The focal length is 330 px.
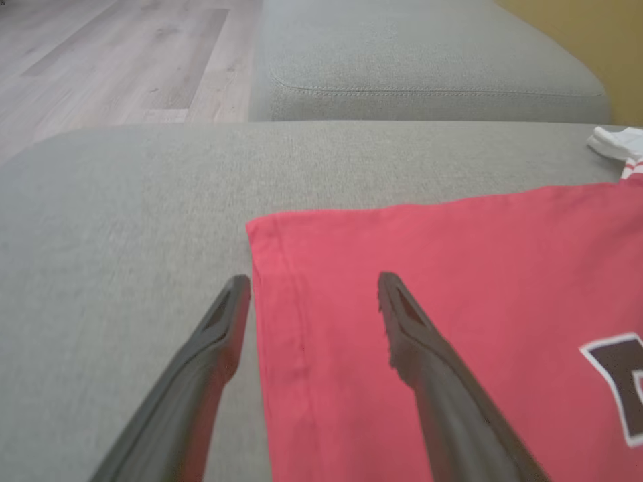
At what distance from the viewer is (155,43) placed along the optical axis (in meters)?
1.49

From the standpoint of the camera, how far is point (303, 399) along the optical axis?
134mm

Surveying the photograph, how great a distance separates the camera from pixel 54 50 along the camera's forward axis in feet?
4.62

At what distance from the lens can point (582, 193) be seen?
0.738 feet

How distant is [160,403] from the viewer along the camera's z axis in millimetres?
61

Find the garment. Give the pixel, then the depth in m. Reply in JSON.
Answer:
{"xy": [486, 282], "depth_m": 0.175}

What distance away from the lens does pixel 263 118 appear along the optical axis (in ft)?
1.59

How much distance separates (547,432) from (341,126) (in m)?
0.27

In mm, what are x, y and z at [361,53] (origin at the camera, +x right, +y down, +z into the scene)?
(57, -270, 479)

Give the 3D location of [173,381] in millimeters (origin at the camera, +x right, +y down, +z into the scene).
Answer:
(-31, 29, 65)

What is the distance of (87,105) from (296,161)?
1190 millimetres

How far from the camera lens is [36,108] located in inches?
41.43

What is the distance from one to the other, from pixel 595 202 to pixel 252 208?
227mm

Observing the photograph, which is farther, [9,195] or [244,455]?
[9,195]

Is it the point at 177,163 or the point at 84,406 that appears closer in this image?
the point at 84,406

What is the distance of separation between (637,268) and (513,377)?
0.372ft

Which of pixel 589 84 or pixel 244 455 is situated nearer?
pixel 244 455

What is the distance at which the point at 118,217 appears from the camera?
20.9cm
